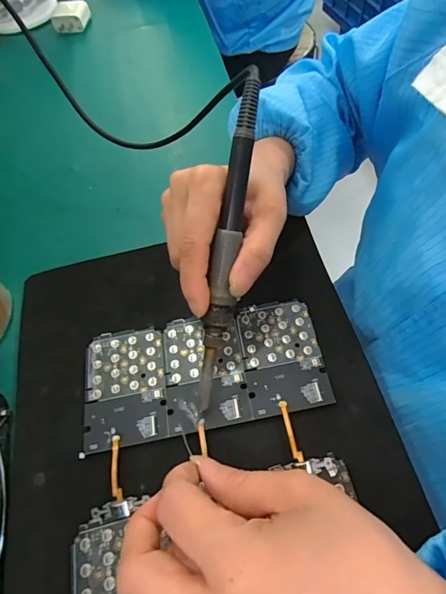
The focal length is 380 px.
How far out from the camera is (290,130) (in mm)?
284

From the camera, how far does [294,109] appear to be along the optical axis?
0.28 metres

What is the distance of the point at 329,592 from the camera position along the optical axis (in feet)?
0.47

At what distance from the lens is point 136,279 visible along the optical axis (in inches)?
12.62

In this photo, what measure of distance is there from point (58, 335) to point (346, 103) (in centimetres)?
32.0

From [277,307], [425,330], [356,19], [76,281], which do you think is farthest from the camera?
[356,19]

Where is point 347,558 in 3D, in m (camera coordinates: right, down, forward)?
(0.048, 0.098, 0.151)

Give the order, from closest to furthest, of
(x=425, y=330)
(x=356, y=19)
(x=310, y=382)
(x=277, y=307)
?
(x=425, y=330) < (x=310, y=382) < (x=277, y=307) < (x=356, y=19)

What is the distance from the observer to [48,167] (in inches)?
15.79

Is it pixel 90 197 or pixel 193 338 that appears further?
pixel 90 197

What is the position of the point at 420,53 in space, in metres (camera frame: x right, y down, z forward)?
(0.125, -0.155, 0.221)

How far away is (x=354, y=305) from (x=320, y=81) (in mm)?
205

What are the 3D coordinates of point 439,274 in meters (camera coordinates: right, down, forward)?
(0.130, -0.015, 0.220)

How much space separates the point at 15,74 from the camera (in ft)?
1.53

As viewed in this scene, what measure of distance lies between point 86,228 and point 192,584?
12.32 inches

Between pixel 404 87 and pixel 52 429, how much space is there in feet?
1.09

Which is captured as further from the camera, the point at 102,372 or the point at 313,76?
the point at 313,76

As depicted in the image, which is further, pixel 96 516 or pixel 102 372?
pixel 102 372

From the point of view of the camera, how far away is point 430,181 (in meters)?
0.22

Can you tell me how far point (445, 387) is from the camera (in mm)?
230

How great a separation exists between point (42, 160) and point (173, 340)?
0.878 ft

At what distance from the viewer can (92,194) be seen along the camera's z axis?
0.38 m

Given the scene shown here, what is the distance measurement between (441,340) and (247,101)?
18.4 cm
